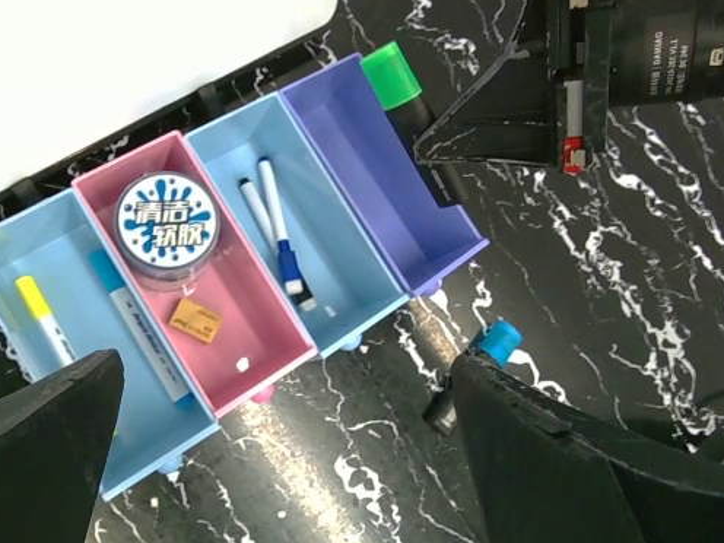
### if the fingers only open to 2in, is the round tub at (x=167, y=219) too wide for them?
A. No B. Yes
B

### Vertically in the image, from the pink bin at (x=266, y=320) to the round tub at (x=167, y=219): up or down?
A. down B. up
B

